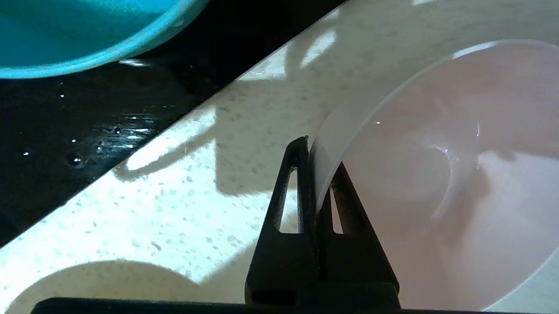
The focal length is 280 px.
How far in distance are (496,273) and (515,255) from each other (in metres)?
0.013

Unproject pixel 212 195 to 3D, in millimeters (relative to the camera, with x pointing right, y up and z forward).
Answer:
(-35, -18, 143)

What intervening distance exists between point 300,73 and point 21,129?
0.119 meters

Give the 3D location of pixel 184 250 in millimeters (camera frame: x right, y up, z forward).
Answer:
(-51, -48, 151)

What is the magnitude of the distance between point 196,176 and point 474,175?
14.7 cm

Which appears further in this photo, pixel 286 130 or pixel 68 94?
pixel 286 130

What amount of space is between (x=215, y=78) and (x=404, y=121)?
9.6 cm

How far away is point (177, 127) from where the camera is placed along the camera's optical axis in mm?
127

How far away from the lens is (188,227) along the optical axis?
0.481 ft

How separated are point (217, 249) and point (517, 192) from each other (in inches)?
6.31

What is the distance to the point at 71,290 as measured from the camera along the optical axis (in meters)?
0.144

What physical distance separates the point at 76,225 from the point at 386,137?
15.8 cm

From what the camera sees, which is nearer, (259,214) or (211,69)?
(211,69)

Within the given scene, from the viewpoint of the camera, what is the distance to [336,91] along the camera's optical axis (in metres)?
0.141

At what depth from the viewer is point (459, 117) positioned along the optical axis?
0.144 meters

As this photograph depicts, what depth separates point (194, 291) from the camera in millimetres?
161

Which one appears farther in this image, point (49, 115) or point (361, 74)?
point (361, 74)

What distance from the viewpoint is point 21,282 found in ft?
0.450

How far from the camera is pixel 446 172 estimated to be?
6.18 inches

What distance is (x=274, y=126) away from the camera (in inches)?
5.54

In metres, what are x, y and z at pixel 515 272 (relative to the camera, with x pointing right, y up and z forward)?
(0.120, -0.058, 0.145)
